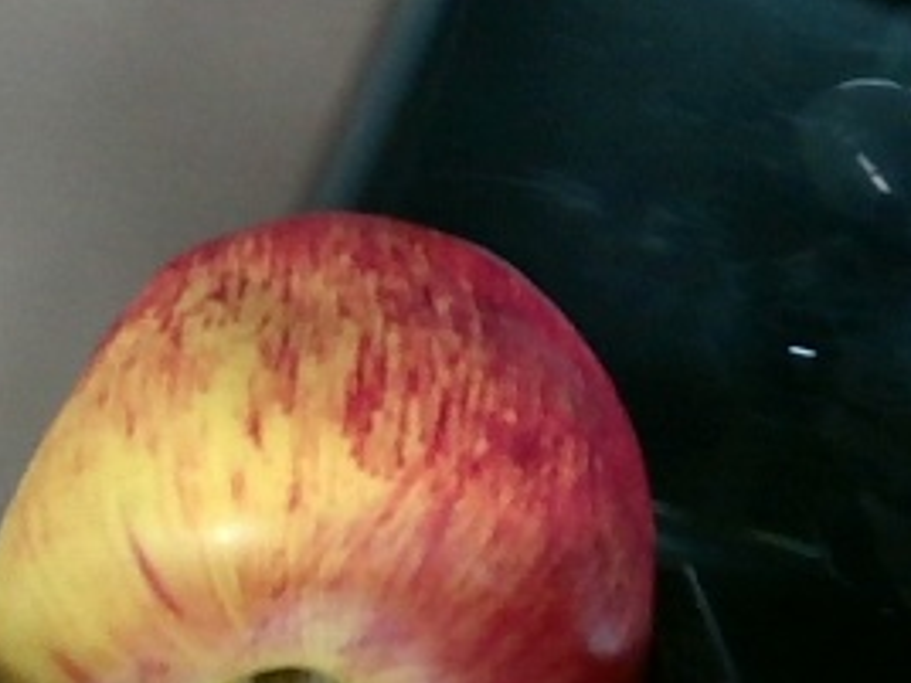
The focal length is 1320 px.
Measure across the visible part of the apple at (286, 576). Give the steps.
Physical size ~ 6.6 cm
Edge pixels: (0, 525), (646, 641)
Apparent size = sqrt((646 - 0)**2 + (641 - 525)**2) = 656 px
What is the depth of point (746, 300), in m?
0.401
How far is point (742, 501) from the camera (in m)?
0.420
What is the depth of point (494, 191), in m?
0.386
